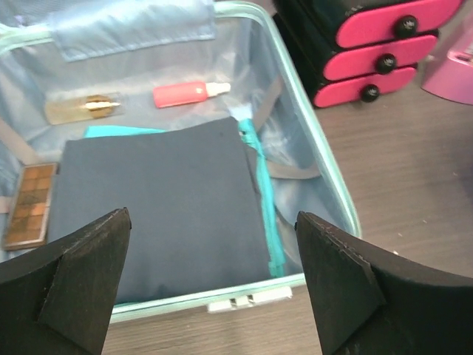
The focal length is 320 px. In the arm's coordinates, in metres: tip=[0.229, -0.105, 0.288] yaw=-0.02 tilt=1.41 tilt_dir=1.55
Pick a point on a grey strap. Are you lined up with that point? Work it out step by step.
Grey strap: at (14, 142)
Spot straight below the gripper: (214, 289)
Error right in the picture ~ -0.283 m
Error up in the picture ~ 0.212 m
Picture right, in the arm's axes = (cos(yaw), sin(yaw)) = (cos(-0.02), sin(-0.02)) = (1.000, -0.020)
Picture up, in the arm's axes = (-sin(yaw), cos(yaw)) = (0.020, 1.000)
Move = error right * picture right + error up * picture up = -0.283 * (1.000, -0.020) + 0.212 * (0.020, 1.000) = (-0.279, 0.218) m
New position = tip + move = (0.229, -0.105) + (-0.279, 0.218) = (-0.050, 0.113) m
Distance to move = sqrt((-0.279)**2 + 0.218**2) = 0.354 m
Lined up (within 0.02 m)? 0.354 >= 0.02, so no
